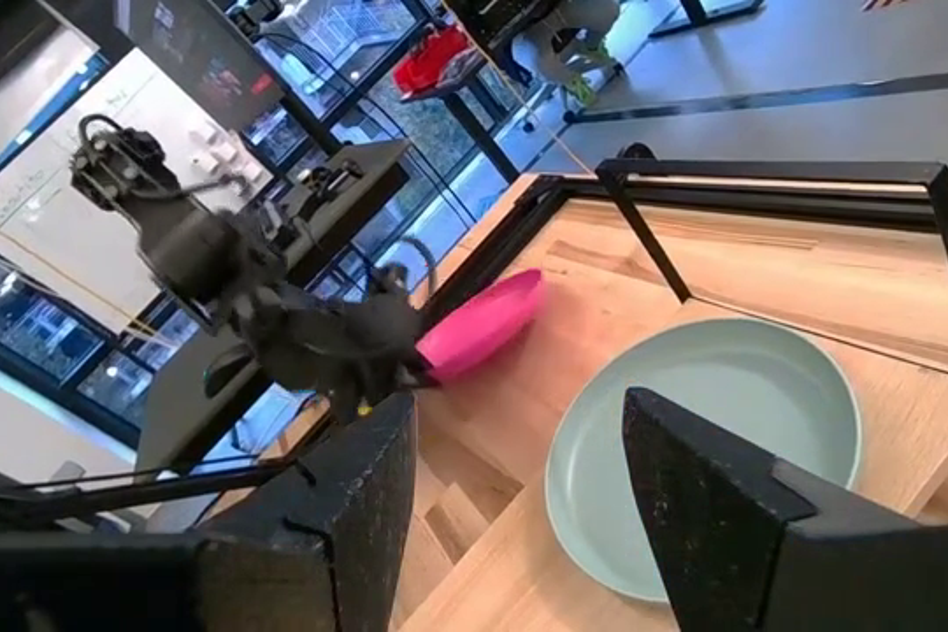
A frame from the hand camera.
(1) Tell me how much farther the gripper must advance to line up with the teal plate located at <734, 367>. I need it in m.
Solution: Roughly 0.243m.
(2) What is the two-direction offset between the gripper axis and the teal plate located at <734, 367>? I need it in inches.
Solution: 6.4in right; 4.2in down.
